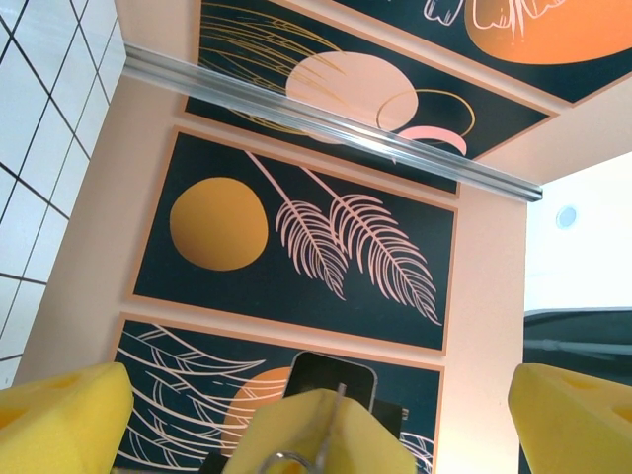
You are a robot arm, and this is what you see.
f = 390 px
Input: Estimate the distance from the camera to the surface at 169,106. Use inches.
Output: 28.7
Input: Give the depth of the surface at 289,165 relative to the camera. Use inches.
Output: 30.9
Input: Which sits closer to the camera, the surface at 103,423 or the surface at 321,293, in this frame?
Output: surface at 103,423
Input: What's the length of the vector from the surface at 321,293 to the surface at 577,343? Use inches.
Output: 77.6
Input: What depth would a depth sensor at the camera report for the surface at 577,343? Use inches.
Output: 81.6
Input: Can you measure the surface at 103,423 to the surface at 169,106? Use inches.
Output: 29.3
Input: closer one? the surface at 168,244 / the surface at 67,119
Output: surface at 67,119
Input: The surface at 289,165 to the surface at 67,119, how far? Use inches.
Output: 15.5
